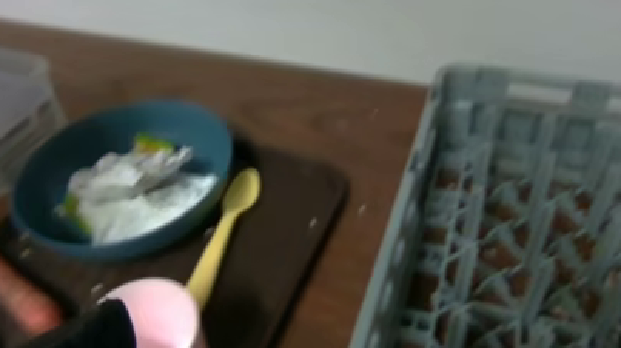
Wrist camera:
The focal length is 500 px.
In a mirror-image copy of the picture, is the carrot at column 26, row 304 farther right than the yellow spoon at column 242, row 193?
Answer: Yes.
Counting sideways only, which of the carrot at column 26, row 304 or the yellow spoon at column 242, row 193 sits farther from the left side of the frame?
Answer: The yellow spoon.
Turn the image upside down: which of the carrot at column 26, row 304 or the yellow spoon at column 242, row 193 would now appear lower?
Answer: The yellow spoon.
